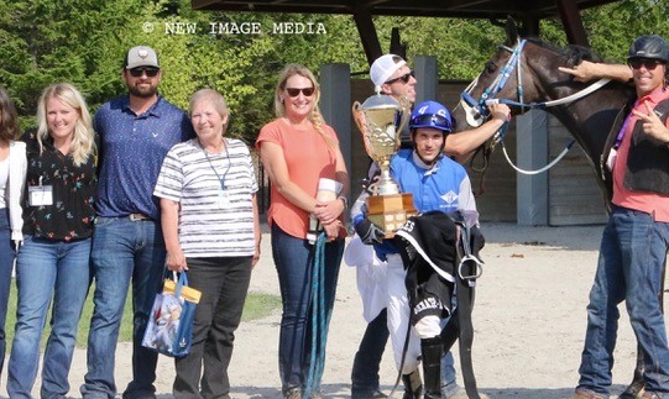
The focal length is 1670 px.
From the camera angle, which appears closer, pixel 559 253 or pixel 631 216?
pixel 631 216

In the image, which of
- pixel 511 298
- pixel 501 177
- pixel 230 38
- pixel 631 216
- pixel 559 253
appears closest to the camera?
pixel 631 216

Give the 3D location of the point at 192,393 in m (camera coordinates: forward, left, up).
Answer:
(8.75, 0.74, -1.01)

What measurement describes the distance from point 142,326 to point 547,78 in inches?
103

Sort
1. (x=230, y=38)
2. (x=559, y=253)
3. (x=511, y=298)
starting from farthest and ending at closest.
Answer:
(x=230, y=38) → (x=559, y=253) → (x=511, y=298)

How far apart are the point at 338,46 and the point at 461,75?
3.67m

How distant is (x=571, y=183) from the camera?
24.3 m

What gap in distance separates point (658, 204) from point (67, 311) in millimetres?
3100

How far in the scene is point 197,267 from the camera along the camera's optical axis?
28.3 ft

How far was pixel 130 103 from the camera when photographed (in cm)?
875

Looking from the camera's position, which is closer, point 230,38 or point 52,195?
point 52,195

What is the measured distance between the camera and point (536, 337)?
12034 mm

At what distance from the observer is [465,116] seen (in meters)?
9.28

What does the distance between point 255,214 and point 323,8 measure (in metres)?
16.7

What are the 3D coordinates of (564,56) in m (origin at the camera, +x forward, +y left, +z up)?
(9.17, -1.28, 0.79)

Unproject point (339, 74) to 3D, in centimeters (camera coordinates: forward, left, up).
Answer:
(2670, -8, 200)

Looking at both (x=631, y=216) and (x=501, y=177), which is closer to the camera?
(x=631, y=216)

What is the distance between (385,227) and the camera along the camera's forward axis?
8339 mm

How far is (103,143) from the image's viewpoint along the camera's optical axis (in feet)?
28.6

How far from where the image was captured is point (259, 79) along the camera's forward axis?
3627 cm

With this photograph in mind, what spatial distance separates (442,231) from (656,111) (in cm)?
128

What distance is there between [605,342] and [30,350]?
2952 mm

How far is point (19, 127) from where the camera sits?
8.94 meters
